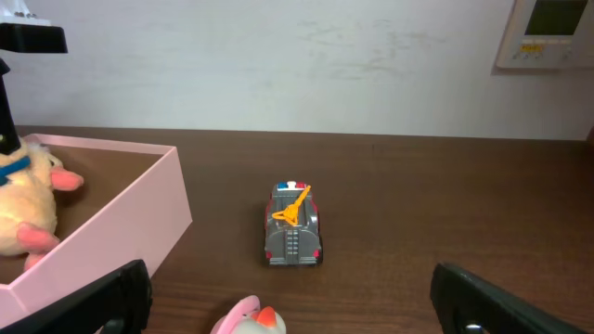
The camera is separated from the wall panel at (548, 32) by 20 inches.
Out of point (62, 74) and the box at (125, 218), closest to the camera is the box at (125, 218).
From where the picture was taken, point (260, 45) is about 22 inches away.
The picture puts point (149, 109) at a depth of 24 inches.
Along the camera's viewing axis, point (361, 76) is 22 inches out.
Along the camera's viewing axis, point (478, 161) is 20 inches out.
Seen from the camera, point (407, 279) lies at a depth of 12 inches.
